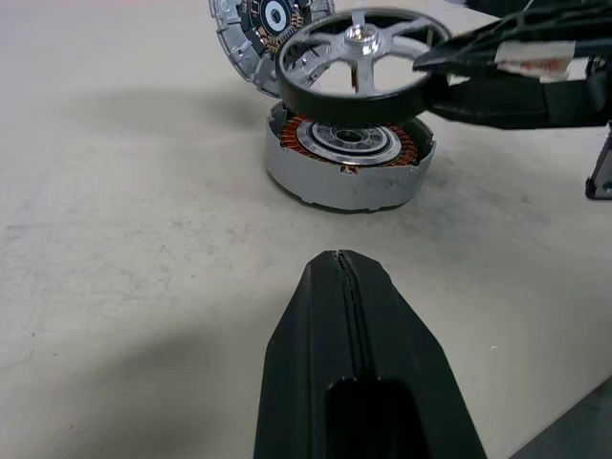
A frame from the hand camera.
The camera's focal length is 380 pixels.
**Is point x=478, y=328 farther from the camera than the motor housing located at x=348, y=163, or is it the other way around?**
motor housing located at x=348, y=163

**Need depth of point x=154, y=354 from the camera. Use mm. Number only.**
127

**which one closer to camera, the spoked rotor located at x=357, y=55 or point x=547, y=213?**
spoked rotor located at x=357, y=55

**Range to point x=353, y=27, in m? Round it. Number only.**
0.18

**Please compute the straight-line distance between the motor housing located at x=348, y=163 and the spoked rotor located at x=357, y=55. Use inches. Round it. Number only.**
2

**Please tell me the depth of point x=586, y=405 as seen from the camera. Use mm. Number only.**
131

